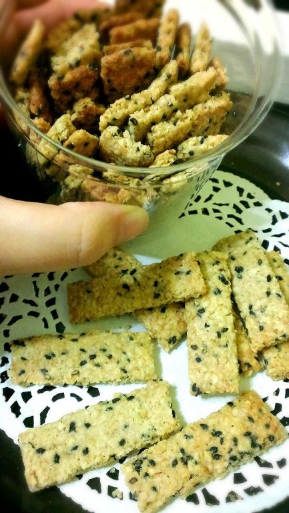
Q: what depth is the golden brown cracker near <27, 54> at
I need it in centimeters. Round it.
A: ~26cm
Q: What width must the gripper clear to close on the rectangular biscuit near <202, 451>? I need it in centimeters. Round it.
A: ~2cm
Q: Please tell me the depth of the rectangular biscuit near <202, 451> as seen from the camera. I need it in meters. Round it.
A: ~0.27m
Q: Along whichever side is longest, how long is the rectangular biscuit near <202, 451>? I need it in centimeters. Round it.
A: ~6cm
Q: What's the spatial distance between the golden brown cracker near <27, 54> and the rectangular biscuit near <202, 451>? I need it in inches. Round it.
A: ~6in
